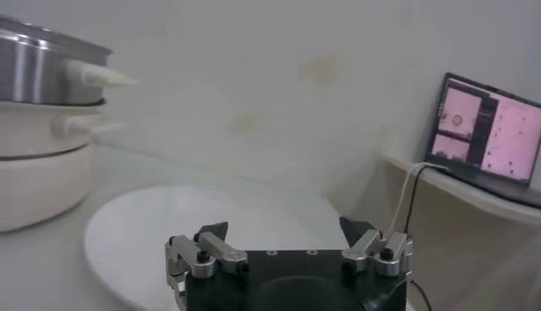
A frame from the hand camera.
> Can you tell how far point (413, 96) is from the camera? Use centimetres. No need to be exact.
77 centimeters.
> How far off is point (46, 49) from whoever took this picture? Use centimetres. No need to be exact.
28 centimeters.
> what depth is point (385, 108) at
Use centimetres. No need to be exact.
76 centimeters.
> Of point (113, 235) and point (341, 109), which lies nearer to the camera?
Point (113, 235).
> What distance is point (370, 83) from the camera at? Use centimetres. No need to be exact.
74 centimeters.
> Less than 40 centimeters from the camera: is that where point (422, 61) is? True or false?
False.
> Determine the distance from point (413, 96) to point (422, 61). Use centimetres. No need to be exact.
10 centimeters.
